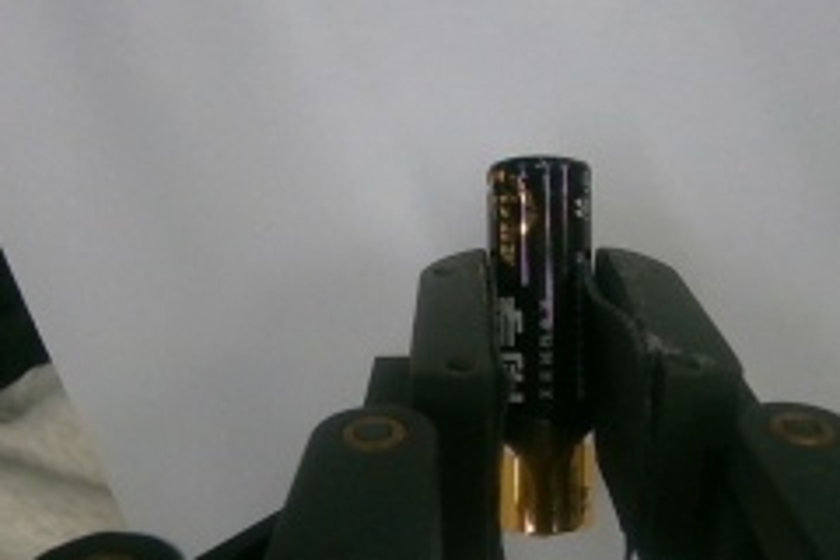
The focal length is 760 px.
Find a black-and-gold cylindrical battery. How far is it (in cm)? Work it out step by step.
Pixel: (533, 183)
Edge pixels: (539, 159), (539, 533)
Span in pixels = 533 - 159 = 374 px
Physical span ~ 4.8 cm
Depth = focal length * physical span / span in pixels = 760 * 4.8 / 374 = 9.8 cm
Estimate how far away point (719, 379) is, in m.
0.074
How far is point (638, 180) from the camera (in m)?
0.129
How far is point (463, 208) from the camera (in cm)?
13.0
